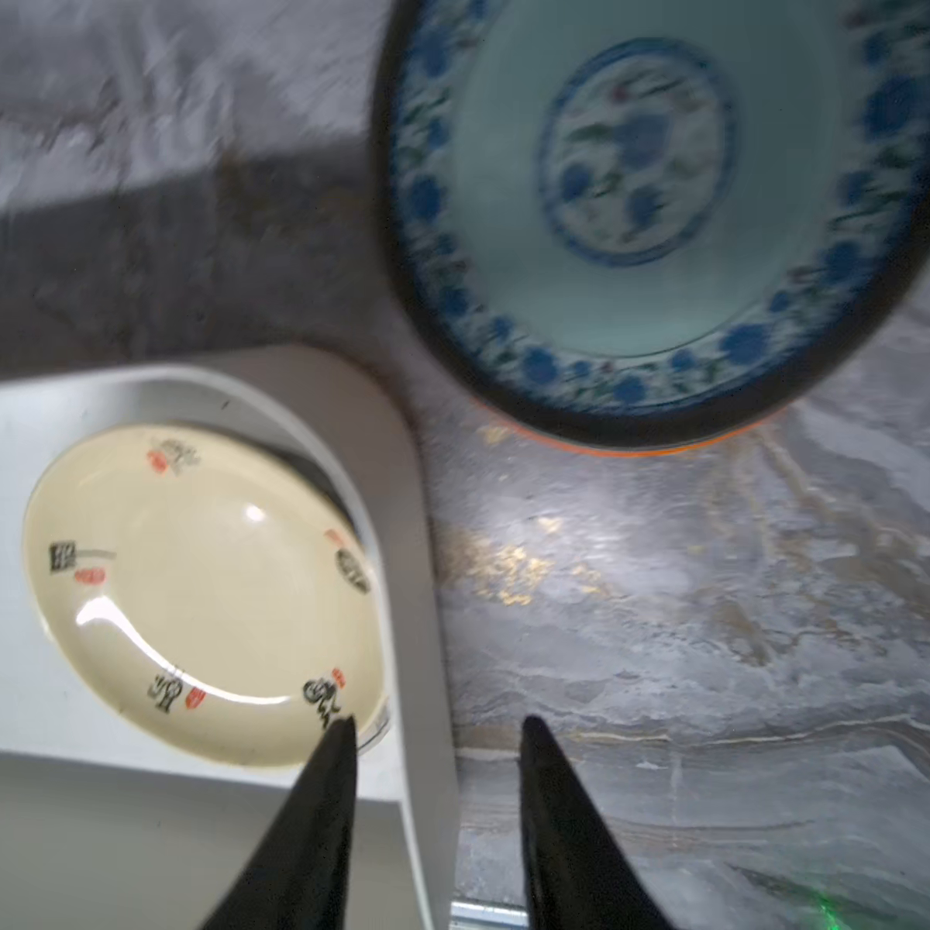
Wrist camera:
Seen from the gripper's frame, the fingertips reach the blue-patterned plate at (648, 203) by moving 65 mm to the right, 80 mm up and 107 mm forward.
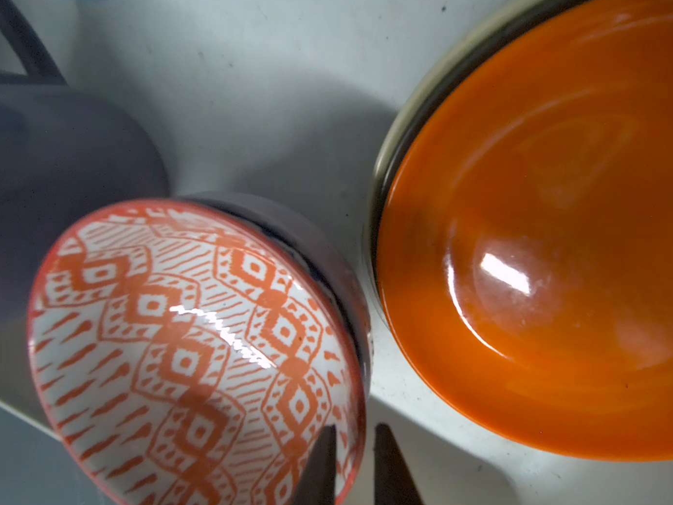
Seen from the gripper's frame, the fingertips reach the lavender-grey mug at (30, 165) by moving 107 mm to the left, 64 mm up and 50 mm forward.
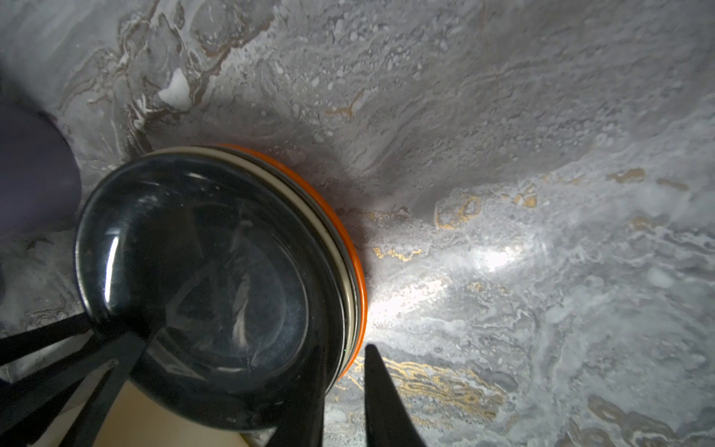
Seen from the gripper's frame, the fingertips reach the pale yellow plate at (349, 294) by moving 3 mm to the right, 7 mm up and 25 mm forward.
